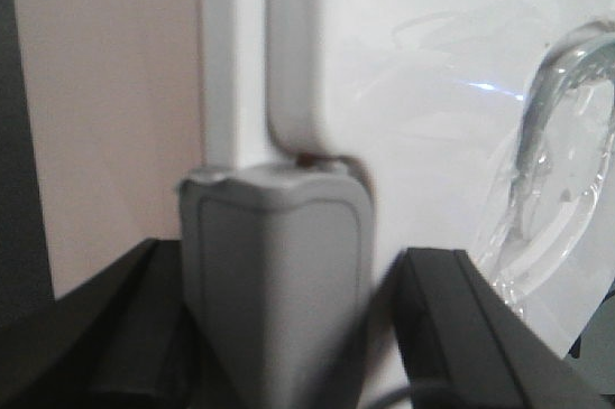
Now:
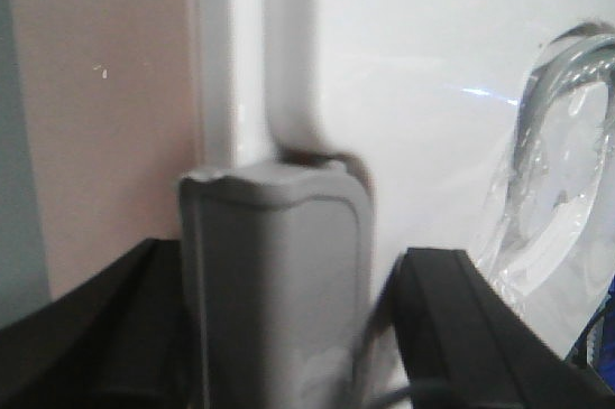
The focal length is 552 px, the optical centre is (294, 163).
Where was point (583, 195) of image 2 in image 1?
[586, 194]
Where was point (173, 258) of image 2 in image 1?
[174, 258]
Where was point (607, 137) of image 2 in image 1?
[613, 135]
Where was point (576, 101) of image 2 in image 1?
[582, 100]
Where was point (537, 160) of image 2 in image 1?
[541, 160]
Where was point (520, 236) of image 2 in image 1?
[522, 236]
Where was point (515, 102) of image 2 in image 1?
[521, 98]
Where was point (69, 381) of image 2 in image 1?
on the gripper
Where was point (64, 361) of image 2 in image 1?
on the gripper
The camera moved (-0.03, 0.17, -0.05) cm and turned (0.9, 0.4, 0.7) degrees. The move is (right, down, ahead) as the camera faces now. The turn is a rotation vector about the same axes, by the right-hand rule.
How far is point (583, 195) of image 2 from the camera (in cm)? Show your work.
Match in image 1: (586, 194)
Lens distortion: small
With the camera's turn undone = (586, 194) rotated by (-0.9, -0.4, -0.7) degrees = (582, 199)
Shift in y = 199 - 195 = 4 px, too small to triangulate
Depth by eye ≈ 28.0 cm
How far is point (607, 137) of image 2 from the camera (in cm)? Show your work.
Match in image 1: (613, 135)
Lens distortion: small
With the camera's turn undone = (613, 135) rotated by (-0.9, -0.4, -0.7) degrees = (607, 140)
Shift in y = 140 - 137 = 3 px, too small to triangulate
Depth by eye ≈ 28.5 cm
